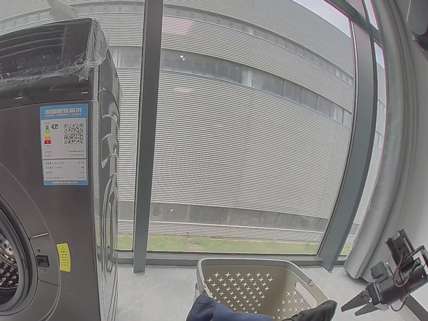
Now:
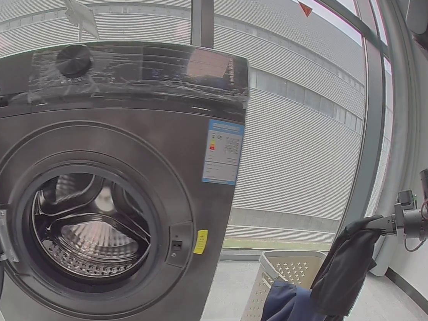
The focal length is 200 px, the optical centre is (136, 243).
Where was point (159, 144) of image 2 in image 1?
out of view
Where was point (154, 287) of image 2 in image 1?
[37, 304]
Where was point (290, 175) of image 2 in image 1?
[266, 171]
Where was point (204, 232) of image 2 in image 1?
[64, 246]
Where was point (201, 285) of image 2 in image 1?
[86, 306]
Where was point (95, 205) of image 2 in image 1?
hidden
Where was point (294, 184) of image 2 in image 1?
[271, 181]
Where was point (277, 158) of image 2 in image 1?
[249, 153]
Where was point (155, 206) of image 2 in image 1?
[9, 217]
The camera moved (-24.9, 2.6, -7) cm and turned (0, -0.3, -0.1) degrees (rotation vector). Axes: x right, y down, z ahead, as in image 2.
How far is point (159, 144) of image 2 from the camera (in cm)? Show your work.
Match in image 1: out of view, so can't triangulate
Estimated depth ≈ 31.4 cm
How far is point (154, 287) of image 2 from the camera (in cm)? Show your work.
Match in image 1: (37, 304)
Lens distortion: too large to triangulate
Estimated depth ≈ 45.9 cm
